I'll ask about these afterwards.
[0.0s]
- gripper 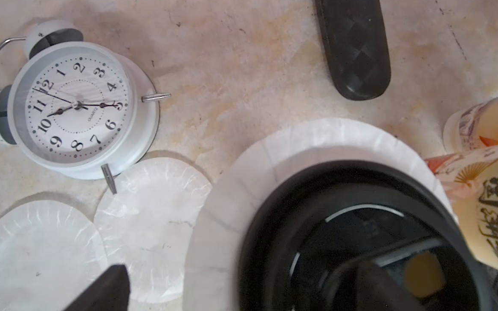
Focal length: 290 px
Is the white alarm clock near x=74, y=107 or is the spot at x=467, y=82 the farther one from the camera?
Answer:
the spot at x=467, y=82
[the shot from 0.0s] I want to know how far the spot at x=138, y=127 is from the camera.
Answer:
9.7 in
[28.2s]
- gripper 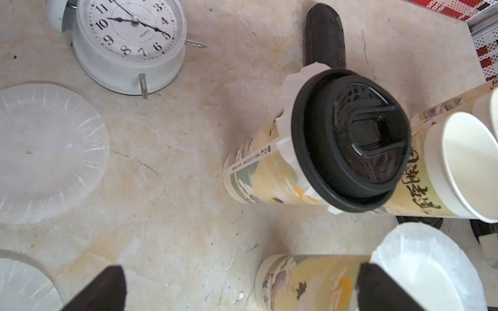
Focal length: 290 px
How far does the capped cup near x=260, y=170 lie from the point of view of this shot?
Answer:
9.4 in
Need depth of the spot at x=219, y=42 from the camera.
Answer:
14.3 in
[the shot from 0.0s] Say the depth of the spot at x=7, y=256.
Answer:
10.5 in
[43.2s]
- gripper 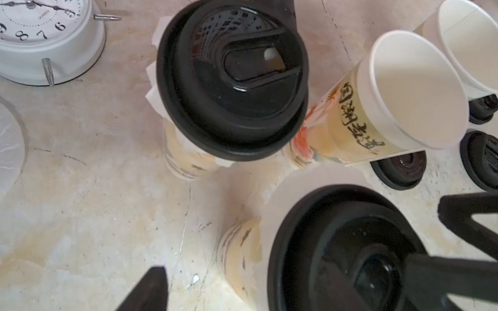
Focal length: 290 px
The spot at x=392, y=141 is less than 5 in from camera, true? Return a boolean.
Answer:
false
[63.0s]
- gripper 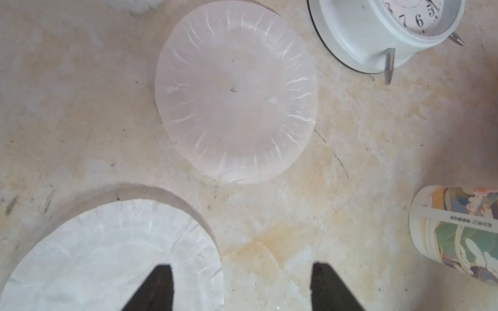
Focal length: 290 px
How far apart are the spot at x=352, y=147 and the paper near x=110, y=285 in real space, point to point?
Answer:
7.5 in
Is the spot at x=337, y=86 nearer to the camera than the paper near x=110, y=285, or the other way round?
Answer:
the paper near x=110, y=285
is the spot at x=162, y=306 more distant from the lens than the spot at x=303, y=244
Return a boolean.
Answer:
false
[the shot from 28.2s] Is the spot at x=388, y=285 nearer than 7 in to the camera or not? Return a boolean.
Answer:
true
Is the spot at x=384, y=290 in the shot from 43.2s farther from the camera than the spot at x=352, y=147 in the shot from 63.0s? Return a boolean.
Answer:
false
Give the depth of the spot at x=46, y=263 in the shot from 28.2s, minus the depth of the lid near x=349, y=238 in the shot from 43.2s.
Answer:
4.5 in
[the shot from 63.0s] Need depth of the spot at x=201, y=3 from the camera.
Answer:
7.4 in
